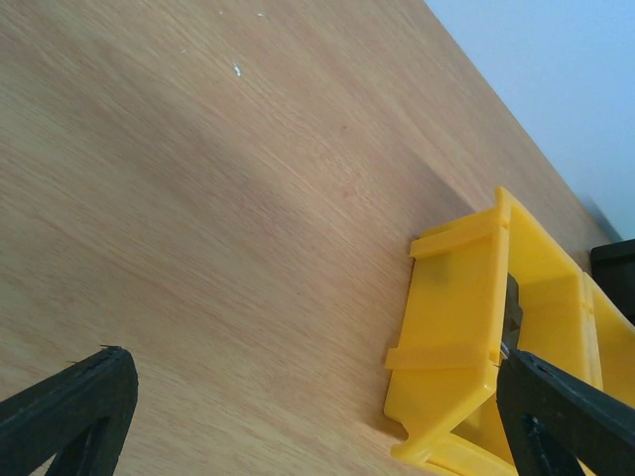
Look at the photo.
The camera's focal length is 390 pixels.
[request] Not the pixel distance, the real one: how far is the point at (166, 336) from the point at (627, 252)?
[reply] They're about 59.6 cm apart.
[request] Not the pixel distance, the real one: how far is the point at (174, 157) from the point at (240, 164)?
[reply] They're about 4.0 cm apart.
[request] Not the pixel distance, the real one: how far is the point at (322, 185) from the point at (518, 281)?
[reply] They're about 19.0 cm apart.
